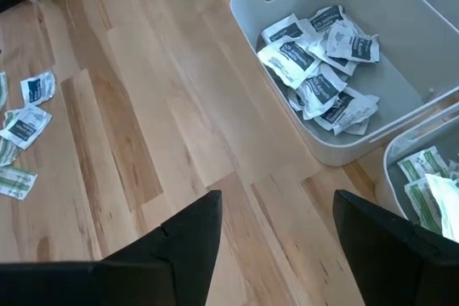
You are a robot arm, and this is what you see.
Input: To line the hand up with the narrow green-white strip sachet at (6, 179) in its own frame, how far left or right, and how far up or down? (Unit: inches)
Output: Left: 13.0 inches, down: 3.9 inches.
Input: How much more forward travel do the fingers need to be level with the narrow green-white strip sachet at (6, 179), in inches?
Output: Around 8.6 inches.
